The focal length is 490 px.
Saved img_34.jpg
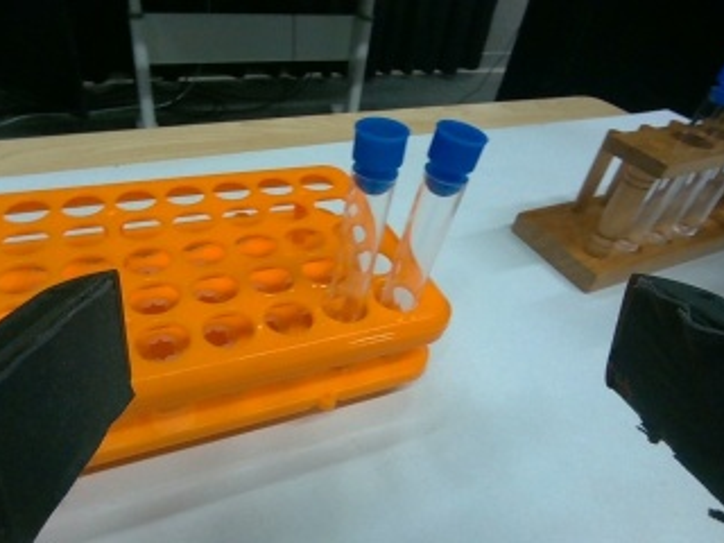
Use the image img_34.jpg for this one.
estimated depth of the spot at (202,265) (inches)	8
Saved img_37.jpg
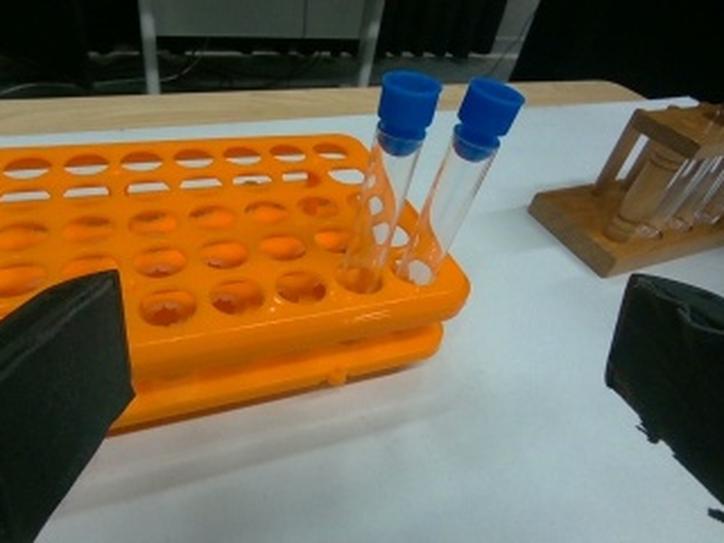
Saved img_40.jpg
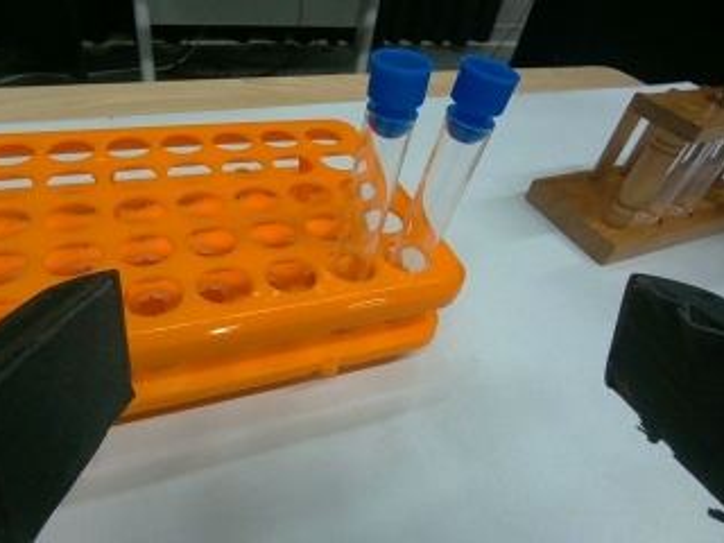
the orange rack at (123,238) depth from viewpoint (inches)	6
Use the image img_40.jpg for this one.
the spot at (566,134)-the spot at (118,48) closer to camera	spot at (566,134)
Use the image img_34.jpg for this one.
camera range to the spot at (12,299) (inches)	6
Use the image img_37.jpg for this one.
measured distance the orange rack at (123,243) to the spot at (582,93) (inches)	23
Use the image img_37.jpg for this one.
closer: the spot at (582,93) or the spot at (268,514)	spot at (268,514)
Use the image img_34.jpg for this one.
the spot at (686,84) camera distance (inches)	42
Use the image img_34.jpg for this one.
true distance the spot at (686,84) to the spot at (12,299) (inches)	50
